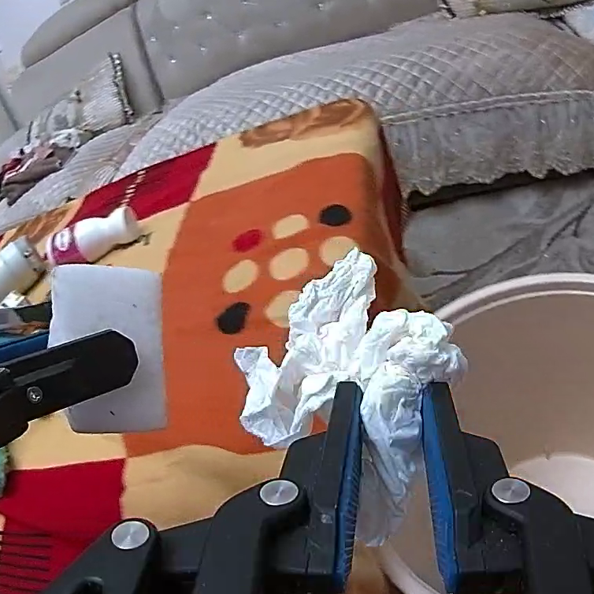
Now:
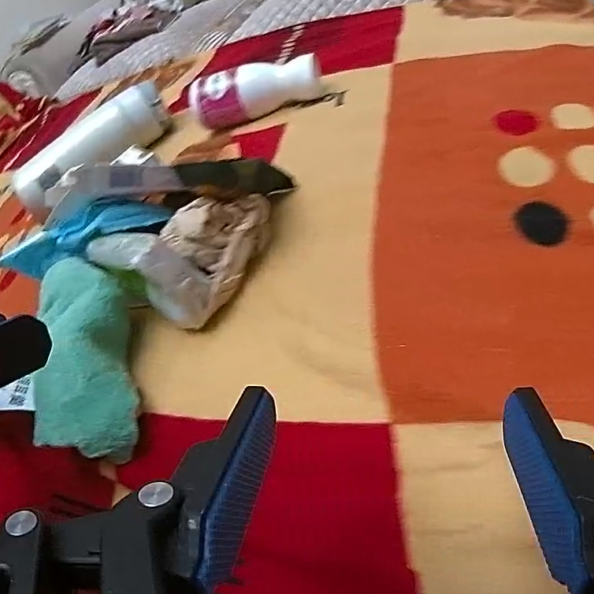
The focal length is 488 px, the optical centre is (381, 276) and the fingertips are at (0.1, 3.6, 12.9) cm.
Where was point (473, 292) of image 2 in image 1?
[180, 372]
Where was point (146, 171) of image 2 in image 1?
[10, 312]
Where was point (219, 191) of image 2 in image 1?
[45, 324]
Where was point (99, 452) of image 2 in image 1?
out of view
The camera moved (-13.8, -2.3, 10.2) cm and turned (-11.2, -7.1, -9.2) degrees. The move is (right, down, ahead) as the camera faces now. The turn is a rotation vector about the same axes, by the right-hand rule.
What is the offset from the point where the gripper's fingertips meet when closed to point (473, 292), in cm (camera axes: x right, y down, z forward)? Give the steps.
Same point in image 1: (180, 372)
Lens distortion: too large to triangulate
Depth by eye ≈ 21.3 cm
Right of the camera = (x - centre x) × depth / focal length = (473 - 381) × 21.3 / 488 = 4.0 cm
Down from the camera = (y - centre y) × depth / focal length = (292 - 276) × 21.3 / 488 = 0.7 cm
Offset = (right, down, depth) - fingertips = (4.0, 0.7, 21.3) - (0.1, 3.6, 12.9) = (3.9, -2.9, 8.4) cm
If I closed now, would that point be between the fingertips? no
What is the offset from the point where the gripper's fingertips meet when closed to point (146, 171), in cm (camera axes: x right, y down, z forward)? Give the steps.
Same point in image 1: (10, 312)
Lens distortion: too large to triangulate
Depth by eye ≈ 27.8 cm
Right of the camera ≈ -14.9 cm
Down from the camera ≈ -6.6 cm
Offset = (right, down, depth) - fingertips = (-14.9, -6.6, 27.8) - (0.1, 3.6, 12.9) = (-15.0, -10.2, 14.9) cm
If I closed now, would that point be between the fingertips? no
